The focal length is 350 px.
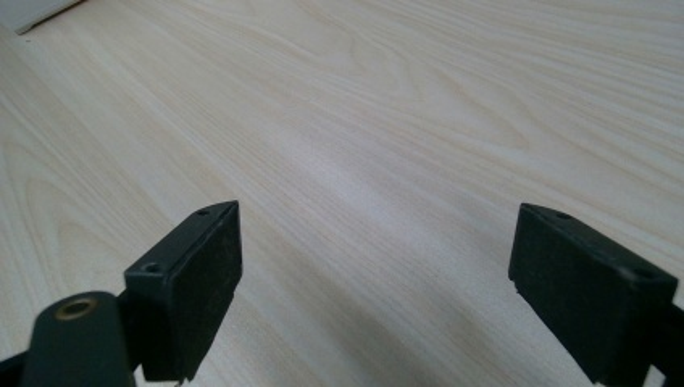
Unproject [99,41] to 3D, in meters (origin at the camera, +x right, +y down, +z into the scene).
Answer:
(-0.174, -0.109, 0.249)

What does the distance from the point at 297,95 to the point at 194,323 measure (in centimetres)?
14.7

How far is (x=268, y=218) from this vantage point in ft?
0.51

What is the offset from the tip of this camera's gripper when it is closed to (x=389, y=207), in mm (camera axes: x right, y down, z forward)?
(12, -1, 38)

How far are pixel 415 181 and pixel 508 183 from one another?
1.55 inches

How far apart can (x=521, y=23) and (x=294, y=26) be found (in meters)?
0.14

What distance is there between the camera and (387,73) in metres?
0.19

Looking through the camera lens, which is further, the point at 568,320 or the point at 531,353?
the point at 531,353

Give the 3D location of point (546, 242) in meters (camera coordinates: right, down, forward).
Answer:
(0.046, 0.011, 0.079)

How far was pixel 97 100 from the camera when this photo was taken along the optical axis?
21.4 cm

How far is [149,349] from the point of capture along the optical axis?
0.211 ft

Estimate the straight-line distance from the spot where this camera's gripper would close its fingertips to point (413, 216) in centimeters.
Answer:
4.1

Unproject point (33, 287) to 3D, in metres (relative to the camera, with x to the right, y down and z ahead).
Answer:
(-0.134, 0.041, 0.151)

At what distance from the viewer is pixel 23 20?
0.855 ft

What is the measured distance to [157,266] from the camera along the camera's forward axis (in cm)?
6.4

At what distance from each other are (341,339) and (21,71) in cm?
28.3

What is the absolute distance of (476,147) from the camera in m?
0.16

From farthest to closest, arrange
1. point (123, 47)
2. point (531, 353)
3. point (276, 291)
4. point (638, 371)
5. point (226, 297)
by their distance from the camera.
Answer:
point (123, 47) > point (276, 291) > point (531, 353) > point (226, 297) > point (638, 371)

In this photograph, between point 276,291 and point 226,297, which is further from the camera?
point 276,291

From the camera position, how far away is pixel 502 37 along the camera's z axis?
0.20 metres

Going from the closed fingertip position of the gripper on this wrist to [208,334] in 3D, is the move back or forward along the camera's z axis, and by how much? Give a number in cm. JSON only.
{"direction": "back", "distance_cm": 3.5}

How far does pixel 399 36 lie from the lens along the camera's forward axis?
210mm

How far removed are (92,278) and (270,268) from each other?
0.259 ft

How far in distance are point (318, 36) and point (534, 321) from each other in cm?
19.2

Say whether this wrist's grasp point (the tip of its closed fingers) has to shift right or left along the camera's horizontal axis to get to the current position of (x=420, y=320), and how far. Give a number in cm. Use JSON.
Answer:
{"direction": "right", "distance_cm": 1.9}

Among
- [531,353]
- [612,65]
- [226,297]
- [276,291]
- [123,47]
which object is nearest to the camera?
[226,297]

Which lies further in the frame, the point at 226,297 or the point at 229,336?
the point at 229,336
